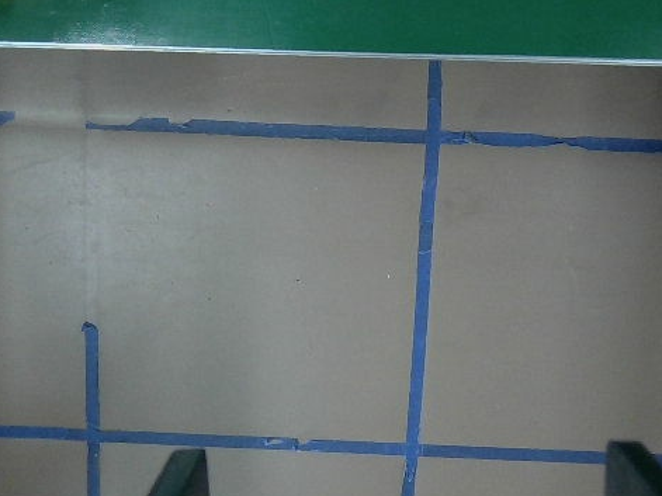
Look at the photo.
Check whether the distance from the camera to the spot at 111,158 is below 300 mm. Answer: Nope.
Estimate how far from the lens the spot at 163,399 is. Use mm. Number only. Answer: 508
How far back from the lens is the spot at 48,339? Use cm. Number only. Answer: 50.2
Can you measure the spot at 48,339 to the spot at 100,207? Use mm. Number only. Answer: 110
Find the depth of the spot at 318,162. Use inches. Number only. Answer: 18.5
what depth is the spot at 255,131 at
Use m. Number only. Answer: 0.469
